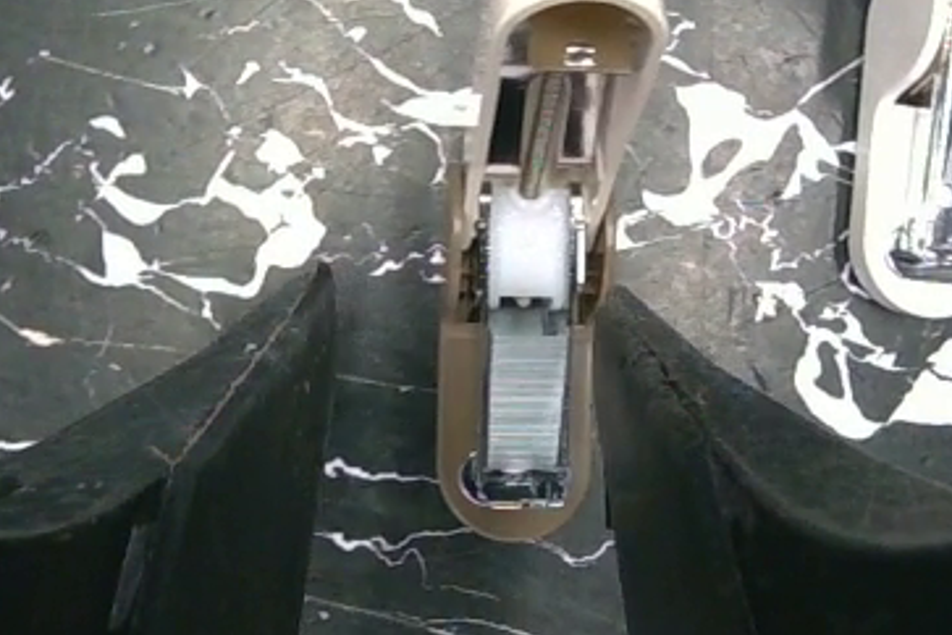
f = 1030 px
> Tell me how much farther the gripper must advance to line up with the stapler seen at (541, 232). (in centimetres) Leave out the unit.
2.0
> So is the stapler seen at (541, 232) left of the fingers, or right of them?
right
